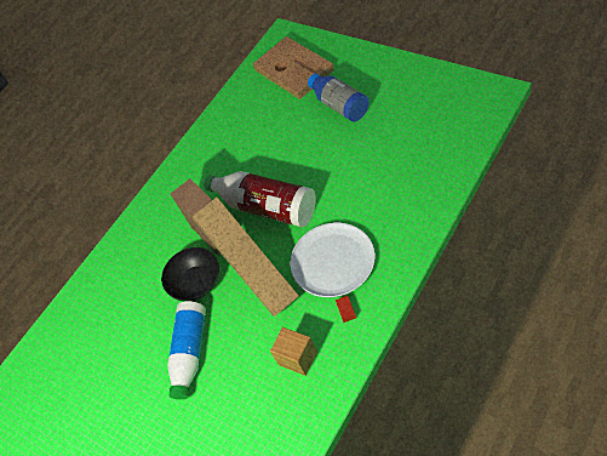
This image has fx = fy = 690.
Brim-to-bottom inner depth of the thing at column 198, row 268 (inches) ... 1.2
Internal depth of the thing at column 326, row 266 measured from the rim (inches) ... 0.4
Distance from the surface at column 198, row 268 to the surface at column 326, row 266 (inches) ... 9.1
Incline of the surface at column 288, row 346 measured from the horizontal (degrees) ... 0
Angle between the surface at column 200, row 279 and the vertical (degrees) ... 90
